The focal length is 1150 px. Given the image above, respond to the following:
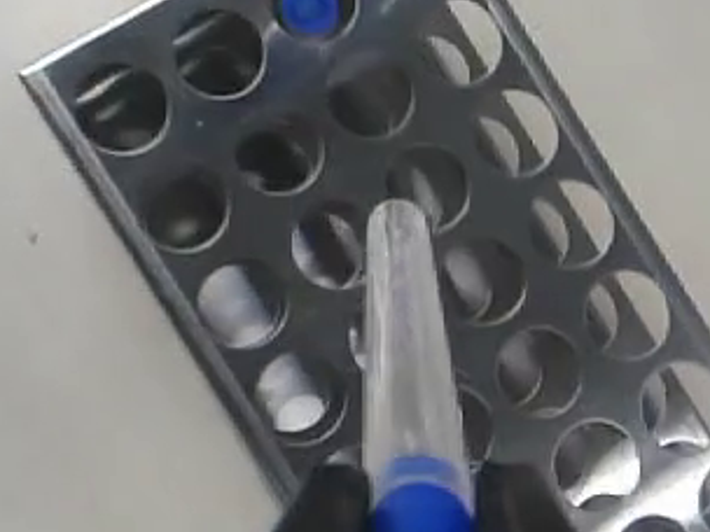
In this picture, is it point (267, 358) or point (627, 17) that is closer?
point (267, 358)

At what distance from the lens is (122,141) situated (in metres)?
0.267

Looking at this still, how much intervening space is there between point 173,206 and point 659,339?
0.120 meters

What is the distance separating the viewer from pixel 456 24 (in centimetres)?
27.6

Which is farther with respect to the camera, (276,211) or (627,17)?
(627,17)

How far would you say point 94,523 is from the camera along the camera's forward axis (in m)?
0.337

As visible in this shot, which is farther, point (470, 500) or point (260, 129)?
point (260, 129)

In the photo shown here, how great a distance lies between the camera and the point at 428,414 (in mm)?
134

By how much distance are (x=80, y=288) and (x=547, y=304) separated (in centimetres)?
14.3

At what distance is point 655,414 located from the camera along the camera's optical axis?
0.274 meters

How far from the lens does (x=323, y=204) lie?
270mm

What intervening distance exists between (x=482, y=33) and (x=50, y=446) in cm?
17.0

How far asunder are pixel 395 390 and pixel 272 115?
141mm

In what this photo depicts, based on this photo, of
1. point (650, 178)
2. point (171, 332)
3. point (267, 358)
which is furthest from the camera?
point (650, 178)

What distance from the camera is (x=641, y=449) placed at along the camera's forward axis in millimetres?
273

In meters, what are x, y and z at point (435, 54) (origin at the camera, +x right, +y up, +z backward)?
(0.019, 0.051, -0.276)

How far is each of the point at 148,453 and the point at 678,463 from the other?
15.3cm

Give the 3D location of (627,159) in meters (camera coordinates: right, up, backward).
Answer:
(0.088, 0.034, -0.367)

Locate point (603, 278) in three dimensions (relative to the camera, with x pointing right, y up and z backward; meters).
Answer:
(0.060, -0.003, -0.274)

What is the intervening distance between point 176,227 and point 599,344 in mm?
104

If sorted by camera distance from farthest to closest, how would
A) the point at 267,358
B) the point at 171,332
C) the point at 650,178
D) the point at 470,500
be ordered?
the point at 650,178, the point at 171,332, the point at 267,358, the point at 470,500

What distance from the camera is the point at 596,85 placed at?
0.367 metres

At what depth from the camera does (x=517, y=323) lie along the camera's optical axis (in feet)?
0.891
